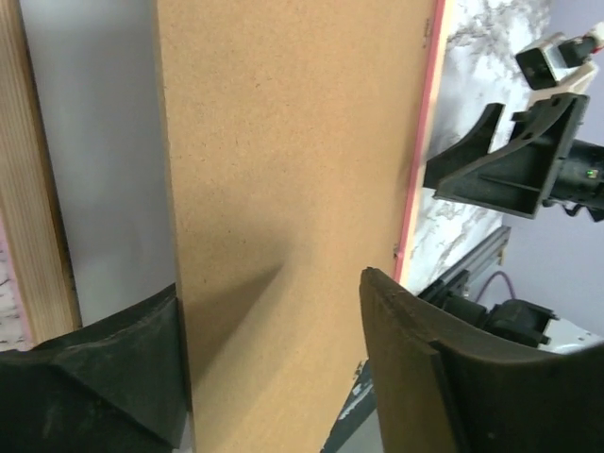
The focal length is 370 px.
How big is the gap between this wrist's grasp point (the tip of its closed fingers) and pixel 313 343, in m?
0.085

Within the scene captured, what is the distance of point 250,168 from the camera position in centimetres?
12.5

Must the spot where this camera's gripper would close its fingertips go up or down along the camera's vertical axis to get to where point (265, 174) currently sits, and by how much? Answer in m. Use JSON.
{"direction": "up", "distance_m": 0.039}

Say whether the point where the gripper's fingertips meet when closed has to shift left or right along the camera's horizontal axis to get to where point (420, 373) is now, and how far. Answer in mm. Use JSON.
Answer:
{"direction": "right", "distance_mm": 31}

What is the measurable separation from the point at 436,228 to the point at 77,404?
0.482 m

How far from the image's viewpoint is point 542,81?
0.345m

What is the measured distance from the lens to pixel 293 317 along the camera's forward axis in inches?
7.19

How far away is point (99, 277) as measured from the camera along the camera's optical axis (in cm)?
18.0

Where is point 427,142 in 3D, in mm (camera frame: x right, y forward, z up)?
(122, 367, 88)

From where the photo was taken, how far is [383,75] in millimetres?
237

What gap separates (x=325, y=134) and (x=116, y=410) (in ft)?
0.452

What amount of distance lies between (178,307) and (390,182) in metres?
0.234

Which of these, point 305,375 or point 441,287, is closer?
point 305,375

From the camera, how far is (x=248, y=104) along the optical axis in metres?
0.117

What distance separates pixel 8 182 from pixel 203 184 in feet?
0.313

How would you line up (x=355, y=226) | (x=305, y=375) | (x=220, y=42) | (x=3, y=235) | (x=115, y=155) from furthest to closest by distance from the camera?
1. (x=355, y=226)
2. (x=305, y=375)
3. (x=115, y=155)
4. (x=3, y=235)
5. (x=220, y=42)

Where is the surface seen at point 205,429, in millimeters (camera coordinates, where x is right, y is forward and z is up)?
(-35, 129, -70)

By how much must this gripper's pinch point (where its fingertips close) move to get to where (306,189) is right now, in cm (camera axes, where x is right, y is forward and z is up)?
(0.7, 1.8, 3.8)

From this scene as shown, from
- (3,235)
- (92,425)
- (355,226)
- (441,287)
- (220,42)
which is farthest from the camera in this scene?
(441,287)

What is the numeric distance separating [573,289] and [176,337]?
0.847 meters

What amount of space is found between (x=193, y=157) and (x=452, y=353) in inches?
3.06

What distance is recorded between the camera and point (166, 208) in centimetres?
19.6

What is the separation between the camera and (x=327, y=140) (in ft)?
0.581

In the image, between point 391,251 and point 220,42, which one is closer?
point 220,42

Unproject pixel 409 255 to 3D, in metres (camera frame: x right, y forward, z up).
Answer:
(0.122, 0.430, -0.028)

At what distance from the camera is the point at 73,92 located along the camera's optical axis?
150 millimetres

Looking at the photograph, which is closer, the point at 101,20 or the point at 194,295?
the point at 194,295
